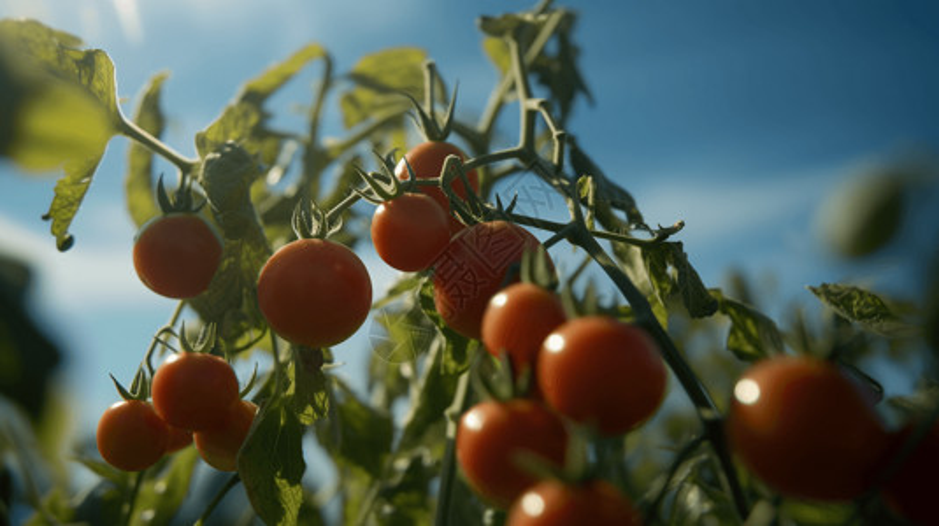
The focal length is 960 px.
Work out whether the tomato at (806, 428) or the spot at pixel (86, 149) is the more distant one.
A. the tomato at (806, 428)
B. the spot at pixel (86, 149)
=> B.
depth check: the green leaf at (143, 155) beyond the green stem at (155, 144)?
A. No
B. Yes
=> B.
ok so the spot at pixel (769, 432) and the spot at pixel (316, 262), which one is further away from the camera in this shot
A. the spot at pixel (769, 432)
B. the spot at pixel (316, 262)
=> B.
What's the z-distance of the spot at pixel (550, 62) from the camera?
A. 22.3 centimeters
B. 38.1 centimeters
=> B.
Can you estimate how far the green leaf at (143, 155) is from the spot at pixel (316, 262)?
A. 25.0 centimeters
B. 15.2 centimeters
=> B.
